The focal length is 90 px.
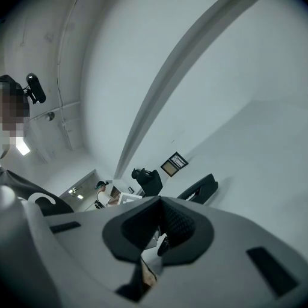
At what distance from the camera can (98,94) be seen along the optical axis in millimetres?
1135

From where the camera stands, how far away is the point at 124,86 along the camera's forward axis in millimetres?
845

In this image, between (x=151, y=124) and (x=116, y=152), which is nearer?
(x=151, y=124)

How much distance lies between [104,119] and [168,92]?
109.0 cm

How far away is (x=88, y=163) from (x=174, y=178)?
2.80 meters

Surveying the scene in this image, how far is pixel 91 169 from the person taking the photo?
2480mm

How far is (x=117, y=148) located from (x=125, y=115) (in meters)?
0.66

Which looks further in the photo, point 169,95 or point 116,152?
point 116,152

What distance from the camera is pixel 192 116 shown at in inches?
30.73

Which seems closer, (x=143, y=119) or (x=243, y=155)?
(x=243, y=155)

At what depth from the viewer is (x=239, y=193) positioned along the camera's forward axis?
17.5 cm

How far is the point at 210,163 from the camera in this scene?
44.2 cm

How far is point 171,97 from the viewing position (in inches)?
31.21

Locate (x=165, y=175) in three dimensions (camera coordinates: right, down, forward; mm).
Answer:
(163, 321, 1337)

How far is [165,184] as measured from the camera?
0.81m

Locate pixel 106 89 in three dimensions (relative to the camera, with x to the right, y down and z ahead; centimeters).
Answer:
(-64.6, -83.9, 100.3)

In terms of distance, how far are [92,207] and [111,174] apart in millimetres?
3198
